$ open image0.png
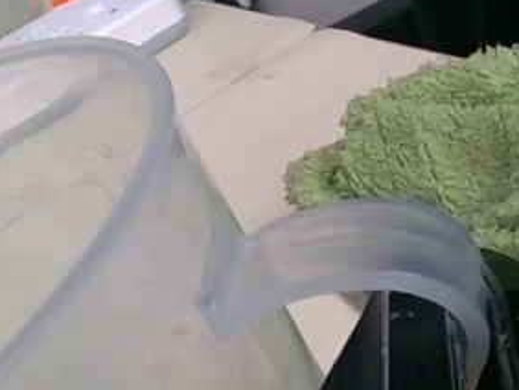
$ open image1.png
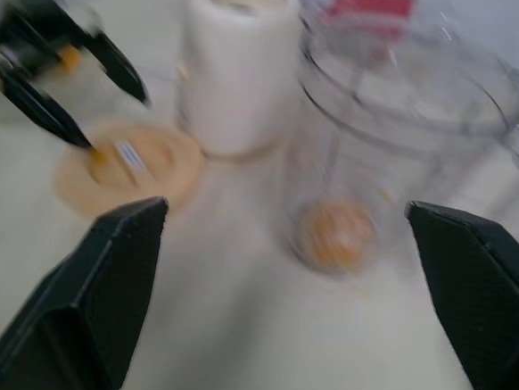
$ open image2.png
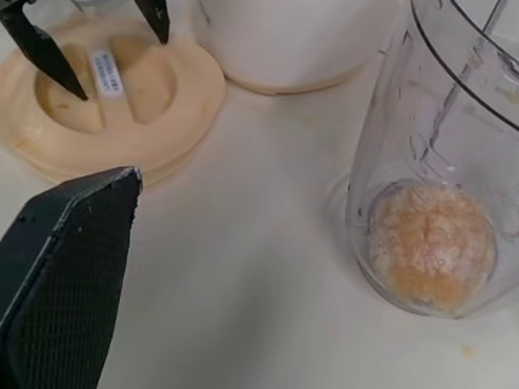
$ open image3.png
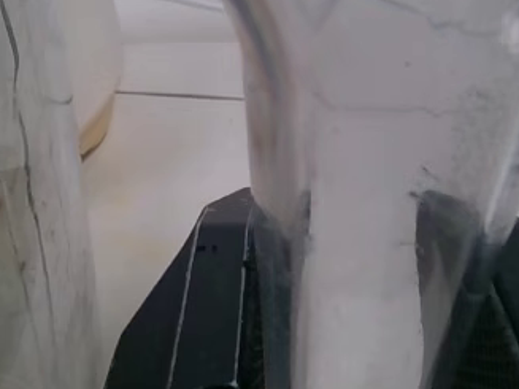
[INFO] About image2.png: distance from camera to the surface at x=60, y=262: 0.068 metres
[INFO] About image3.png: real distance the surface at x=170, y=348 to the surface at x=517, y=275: 0.037 metres
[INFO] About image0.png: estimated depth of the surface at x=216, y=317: 0.089 metres
